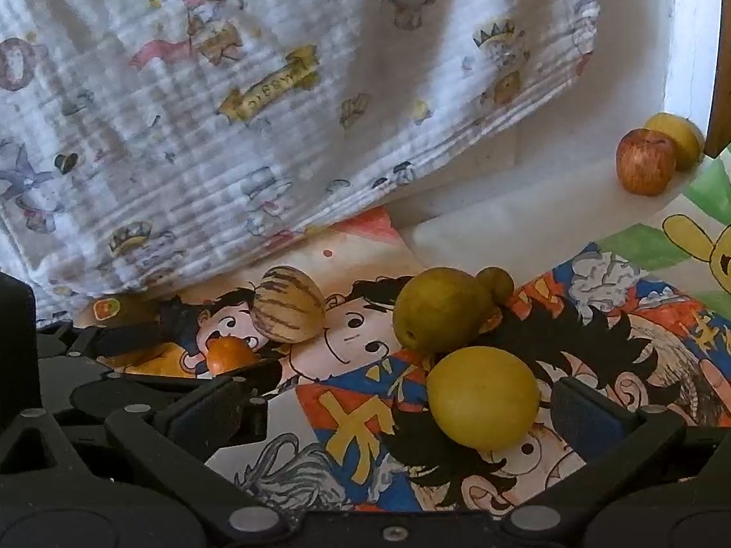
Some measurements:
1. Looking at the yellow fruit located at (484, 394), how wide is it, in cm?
5.9 cm
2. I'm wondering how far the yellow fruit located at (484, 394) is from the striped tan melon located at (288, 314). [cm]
14.2 cm
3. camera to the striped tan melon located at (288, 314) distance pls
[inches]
12.2 in
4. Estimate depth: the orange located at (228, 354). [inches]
12.0 in
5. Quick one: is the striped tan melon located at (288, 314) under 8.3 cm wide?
yes
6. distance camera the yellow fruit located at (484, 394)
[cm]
23.6 cm
